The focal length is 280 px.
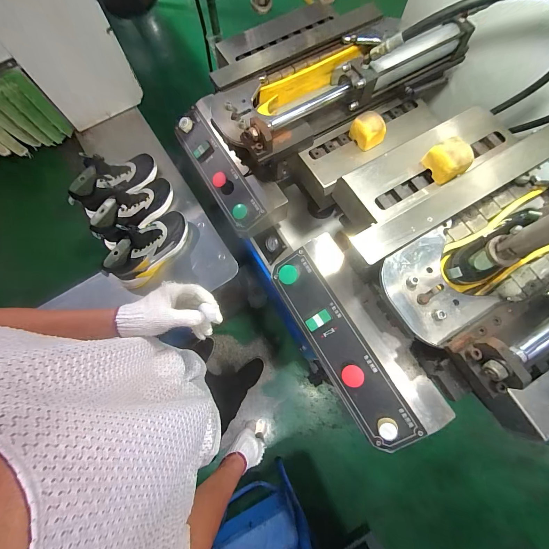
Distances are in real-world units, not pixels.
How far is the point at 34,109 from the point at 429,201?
1.09 meters

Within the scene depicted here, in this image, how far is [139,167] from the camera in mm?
855

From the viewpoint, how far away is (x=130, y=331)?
0.43 meters

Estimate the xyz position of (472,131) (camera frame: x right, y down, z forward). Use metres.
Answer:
(0.404, -0.291, 0.564)

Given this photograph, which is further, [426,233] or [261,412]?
[261,412]

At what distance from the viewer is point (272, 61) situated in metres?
0.69

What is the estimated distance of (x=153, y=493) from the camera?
0.28 m

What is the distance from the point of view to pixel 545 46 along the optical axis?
57.8 centimetres

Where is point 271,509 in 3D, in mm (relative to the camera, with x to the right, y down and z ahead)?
(-13, 916, 1076)

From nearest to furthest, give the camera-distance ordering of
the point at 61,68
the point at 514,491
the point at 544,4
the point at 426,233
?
the point at 426,233 → the point at 544,4 → the point at 61,68 → the point at 514,491

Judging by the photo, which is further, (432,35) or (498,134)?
(432,35)

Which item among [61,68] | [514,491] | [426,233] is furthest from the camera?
[514,491]

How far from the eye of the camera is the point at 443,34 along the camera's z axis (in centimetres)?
61.3

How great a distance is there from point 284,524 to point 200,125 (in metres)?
1.38

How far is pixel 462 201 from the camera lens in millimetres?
482

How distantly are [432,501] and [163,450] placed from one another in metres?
1.38

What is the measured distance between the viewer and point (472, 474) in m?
1.19

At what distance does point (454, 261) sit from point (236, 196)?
1.700 feet

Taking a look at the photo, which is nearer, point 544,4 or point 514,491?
point 544,4

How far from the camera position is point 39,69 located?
2.558 feet

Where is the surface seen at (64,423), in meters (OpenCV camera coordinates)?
(-0.170, 0.121, 0.224)

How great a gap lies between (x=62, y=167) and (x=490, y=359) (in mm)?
1267

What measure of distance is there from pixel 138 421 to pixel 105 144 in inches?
38.92
